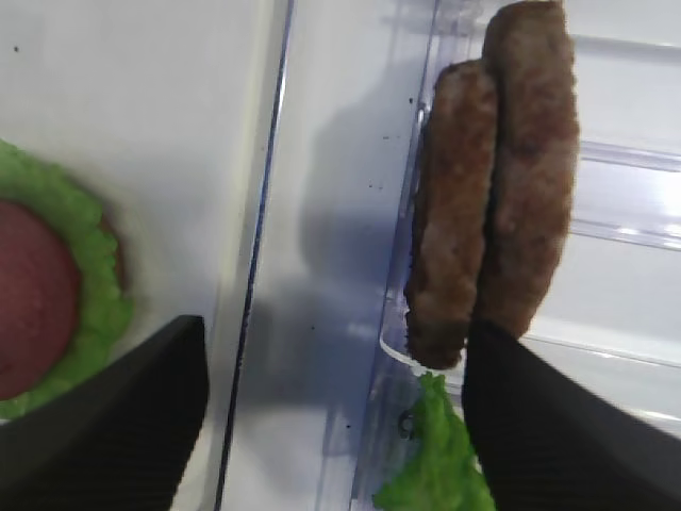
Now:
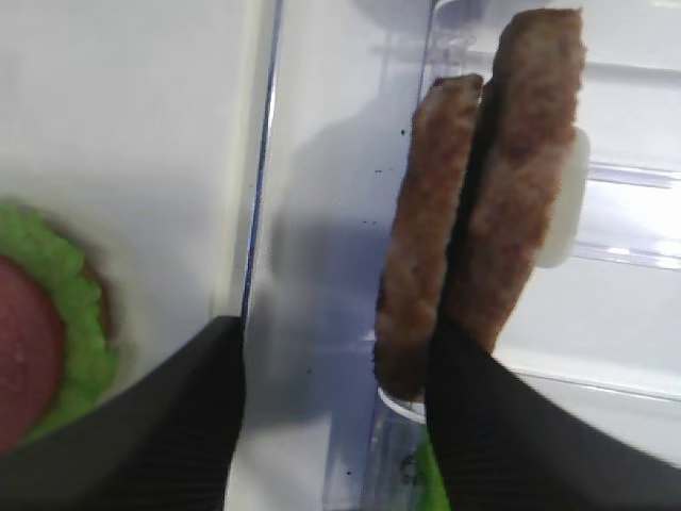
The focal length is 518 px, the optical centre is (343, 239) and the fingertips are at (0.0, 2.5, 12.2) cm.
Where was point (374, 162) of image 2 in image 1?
[382, 132]
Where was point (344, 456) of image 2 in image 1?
[345, 412]
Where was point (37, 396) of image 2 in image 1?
[54, 342]
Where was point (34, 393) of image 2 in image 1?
[51, 338]
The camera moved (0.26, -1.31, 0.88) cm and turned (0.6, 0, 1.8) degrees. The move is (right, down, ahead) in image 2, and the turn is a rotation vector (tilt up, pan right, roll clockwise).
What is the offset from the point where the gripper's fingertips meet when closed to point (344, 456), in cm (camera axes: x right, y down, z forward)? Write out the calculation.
In image 1: (345, 412)
Lens distortion: small
With the camera's turn undone = (345, 412) rotated by (-0.6, 0, -1.8) degrees = (351, 418)
Disparity in y = 418 - 456 = -38 px
Pixels from centre = 418 - 239 = 179 px
Depth = (focal length * move down - pixels from centre * move ahead) / disparity = (518 * (-1.31) - 179 * 0.88) / (-38) = (-678.58 - 157.52) / (-38) = -836.1 / (-38) = 22.0 cm
Right of the camera = (x - centre x) * depth / focal length = (344 - 343) * 22.0 / 518 = 0.0 cm
Down from the camera = (y - centre y) * depth / focal length = (456 - 239) * 22.0 / 518 = 9.2 cm
Offset = (right, down, depth) - fingertips = (0.0, 9.2, 22.0) - (0.0, 2.5, 12.2) = (0.0, 6.7, 9.8) cm
Between the fingers? no
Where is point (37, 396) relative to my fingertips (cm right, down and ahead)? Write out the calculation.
In image 1: (54, 342)
Lens distortion: small
With the camera's turn undone = (54, 342) rotated by (-0.6, 0, -1.8) degrees = (57, 357)
Disparity in y = 357 - 396 = -39 px
Pixels from centre = 357 - 239 = 118 px
Depth = (focal length * move down - pixels from centre * move ahead) / disparity = (518 * (-1.31) - 118 * 0.88) / (-39) = (-678.58 - 103.84) / (-39) = -782.42 / (-39) = 20.1 cm
Right of the camera ~ -11.7 cm
Down from the camera ~ 6.0 cm
Offset = (right, down, depth) - fingertips = (-11.7, 6.0, 20.1) - (0.0, 2.5, 12.2) = (-11.7, 3.5, 7.9) cm
Between the fingers? no
